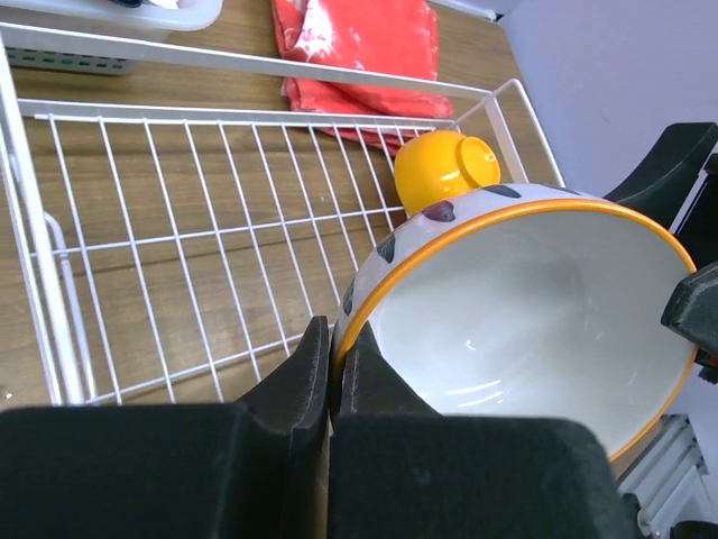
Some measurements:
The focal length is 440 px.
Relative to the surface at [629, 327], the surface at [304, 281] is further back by 22.9 centimetres.
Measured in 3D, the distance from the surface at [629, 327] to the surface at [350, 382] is 11.3 centimetres.
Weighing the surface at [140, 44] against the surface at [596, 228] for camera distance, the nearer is the surface at [596, 228].
